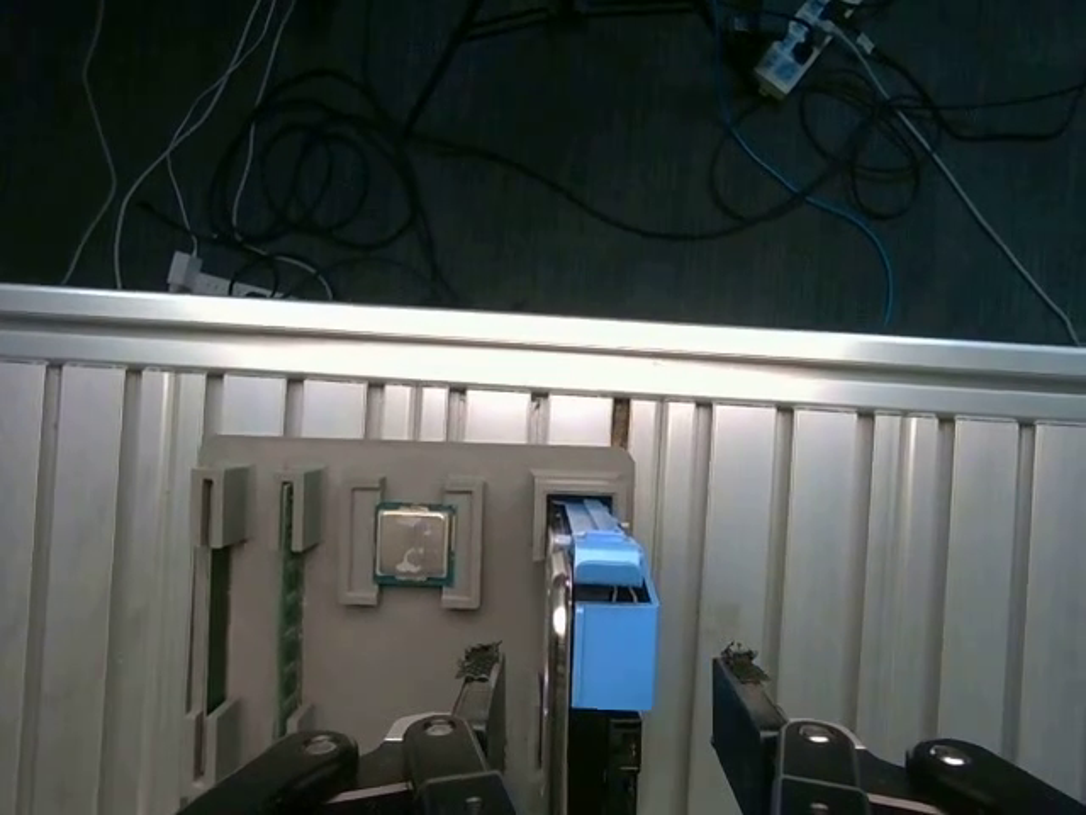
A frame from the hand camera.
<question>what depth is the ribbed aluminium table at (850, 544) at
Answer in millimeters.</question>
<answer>About 325 mm from the camera.</answer>
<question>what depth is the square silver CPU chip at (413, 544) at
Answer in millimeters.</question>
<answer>About 304 mm from the camera.</answer>
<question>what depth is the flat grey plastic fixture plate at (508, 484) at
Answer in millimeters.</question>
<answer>About 317 mm from the camera.</answer>
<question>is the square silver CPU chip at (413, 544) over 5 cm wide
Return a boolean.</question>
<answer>False</answer>
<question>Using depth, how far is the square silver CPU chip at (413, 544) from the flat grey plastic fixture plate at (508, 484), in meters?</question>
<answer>That's roughly 0.051 m.</answer>
